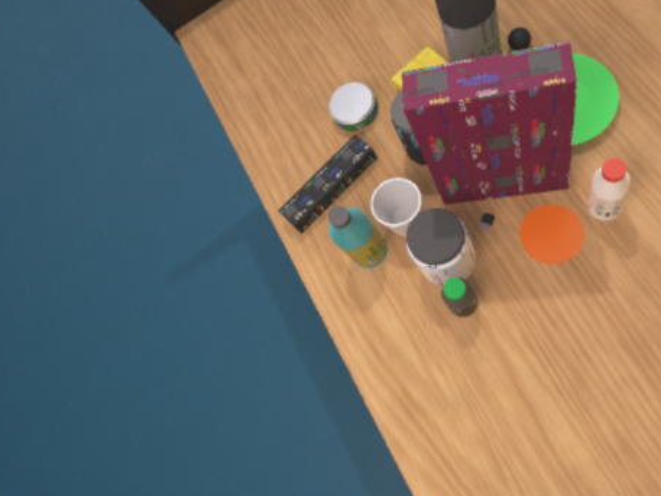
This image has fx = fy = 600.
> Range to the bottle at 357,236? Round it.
approximately 86 cm
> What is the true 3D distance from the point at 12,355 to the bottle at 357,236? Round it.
approximately 171 cm
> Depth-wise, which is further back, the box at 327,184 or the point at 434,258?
the box at 327,184
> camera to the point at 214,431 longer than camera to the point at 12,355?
nope
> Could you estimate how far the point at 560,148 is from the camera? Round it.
approximately 78 cm
